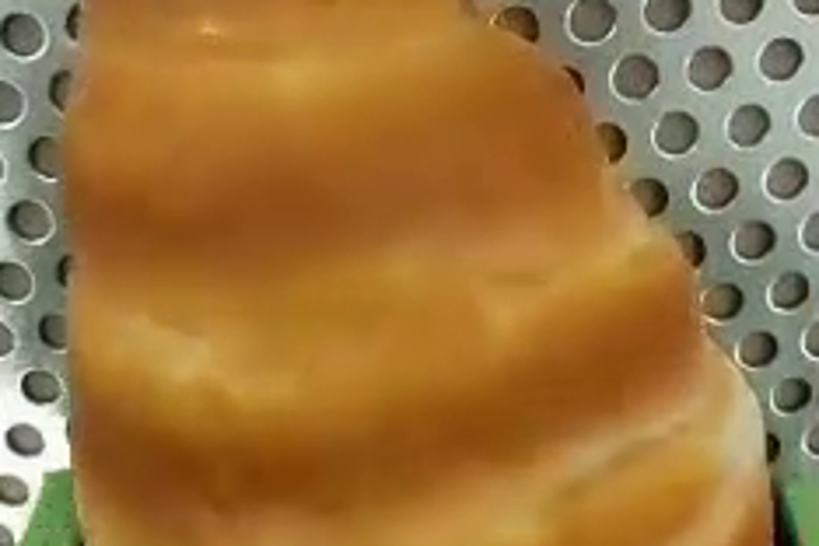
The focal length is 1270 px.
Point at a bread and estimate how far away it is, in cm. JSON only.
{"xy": [414, 435], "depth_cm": 10.2}
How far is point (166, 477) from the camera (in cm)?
10.5
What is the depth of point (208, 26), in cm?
10.4
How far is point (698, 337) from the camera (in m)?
0.117
